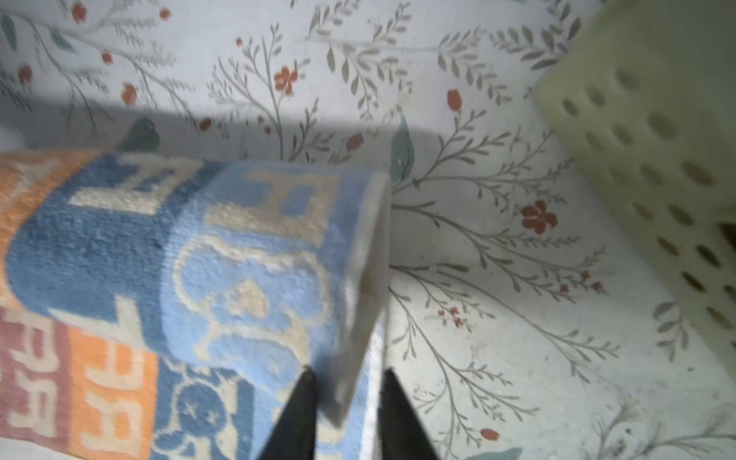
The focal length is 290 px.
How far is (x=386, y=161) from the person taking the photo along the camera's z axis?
0.475 ft

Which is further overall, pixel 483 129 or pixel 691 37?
pixel 483 129

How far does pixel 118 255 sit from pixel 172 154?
8.3cm

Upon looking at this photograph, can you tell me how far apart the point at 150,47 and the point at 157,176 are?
0.10m

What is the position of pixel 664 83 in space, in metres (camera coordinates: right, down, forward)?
(0.069, -0.032, 0.071)

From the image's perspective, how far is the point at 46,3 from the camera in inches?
6.20

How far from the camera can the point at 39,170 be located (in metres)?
0.11

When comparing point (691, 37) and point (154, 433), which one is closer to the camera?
point (691, 37)

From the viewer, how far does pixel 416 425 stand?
7.2cm

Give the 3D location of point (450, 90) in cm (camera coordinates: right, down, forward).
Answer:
(3.8, -6.2, 13.8)

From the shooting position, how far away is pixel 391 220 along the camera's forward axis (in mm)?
147

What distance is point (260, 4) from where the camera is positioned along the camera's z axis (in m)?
0.14

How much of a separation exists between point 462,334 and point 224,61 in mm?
182

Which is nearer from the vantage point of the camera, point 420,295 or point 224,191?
point 224,191

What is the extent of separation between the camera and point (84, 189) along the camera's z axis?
0.11m

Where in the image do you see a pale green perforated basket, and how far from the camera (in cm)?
(667, 147), 8.3 cm

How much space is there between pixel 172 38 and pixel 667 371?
0.944 feet

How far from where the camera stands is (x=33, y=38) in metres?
0.16
